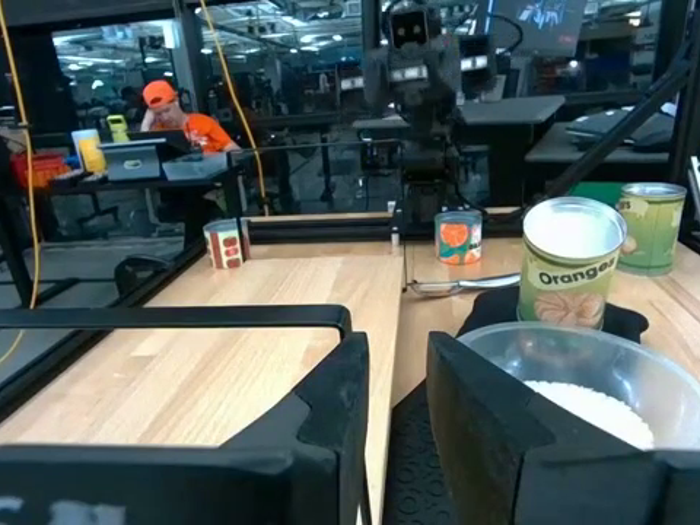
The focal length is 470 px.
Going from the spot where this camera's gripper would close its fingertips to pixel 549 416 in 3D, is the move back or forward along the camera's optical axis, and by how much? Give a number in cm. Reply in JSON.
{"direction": "back", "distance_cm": 4.3}

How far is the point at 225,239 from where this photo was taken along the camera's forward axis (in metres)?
0.69

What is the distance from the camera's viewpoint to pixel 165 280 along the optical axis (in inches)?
25.88

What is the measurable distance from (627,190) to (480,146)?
492mm

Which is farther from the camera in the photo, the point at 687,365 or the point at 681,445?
the point at 687,365

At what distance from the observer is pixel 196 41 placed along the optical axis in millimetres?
3524

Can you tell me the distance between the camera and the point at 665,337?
0.44 m

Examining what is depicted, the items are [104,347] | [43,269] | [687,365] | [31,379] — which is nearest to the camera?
[687,365]

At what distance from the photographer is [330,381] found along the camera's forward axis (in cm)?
7.8

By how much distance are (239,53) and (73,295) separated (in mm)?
2045

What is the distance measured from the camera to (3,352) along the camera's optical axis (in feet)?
8.05

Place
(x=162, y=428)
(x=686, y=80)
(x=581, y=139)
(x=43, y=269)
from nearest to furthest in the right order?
(x=162, y=428) → (x=686, y=80) → (x=581, y=139) → (x=43, y=269)

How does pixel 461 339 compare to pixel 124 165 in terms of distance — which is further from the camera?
pixel 124 165

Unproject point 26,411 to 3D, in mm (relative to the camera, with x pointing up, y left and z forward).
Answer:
(-130, 280, 405)

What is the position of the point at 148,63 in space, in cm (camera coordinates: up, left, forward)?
(159.3, 161.8, 377.1)

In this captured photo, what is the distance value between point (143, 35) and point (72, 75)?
687 millimetres

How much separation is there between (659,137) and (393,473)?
80.7 cm

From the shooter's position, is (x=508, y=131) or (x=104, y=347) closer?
(x=104, y=347)

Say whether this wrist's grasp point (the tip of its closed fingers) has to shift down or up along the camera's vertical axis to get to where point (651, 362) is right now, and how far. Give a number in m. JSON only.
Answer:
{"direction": "down", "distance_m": 0.046}

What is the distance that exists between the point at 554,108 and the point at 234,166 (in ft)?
4.88

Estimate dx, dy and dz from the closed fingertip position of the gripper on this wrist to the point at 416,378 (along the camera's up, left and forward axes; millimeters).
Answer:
(-79, -46, 295)

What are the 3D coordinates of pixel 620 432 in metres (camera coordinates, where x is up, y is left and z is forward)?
(-0.106, -0.169, 0.291)

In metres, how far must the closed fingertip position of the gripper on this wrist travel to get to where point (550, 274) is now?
0.26

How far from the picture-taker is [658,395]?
0.972 ft

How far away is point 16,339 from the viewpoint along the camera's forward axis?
259.1 centimetres

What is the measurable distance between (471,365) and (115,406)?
1.049 feet

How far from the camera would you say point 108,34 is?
3.73m
